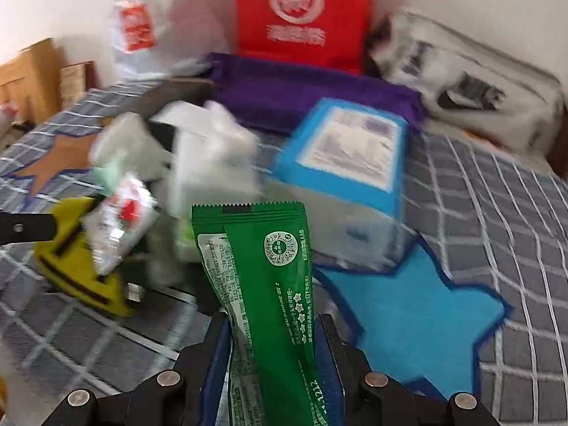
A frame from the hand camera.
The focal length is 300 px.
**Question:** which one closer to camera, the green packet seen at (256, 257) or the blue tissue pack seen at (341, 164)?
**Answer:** the green packet

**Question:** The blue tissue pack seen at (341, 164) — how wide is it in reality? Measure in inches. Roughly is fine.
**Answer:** ~4 inches

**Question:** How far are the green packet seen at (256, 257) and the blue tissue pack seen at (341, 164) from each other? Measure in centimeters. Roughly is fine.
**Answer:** ~12 centimeters

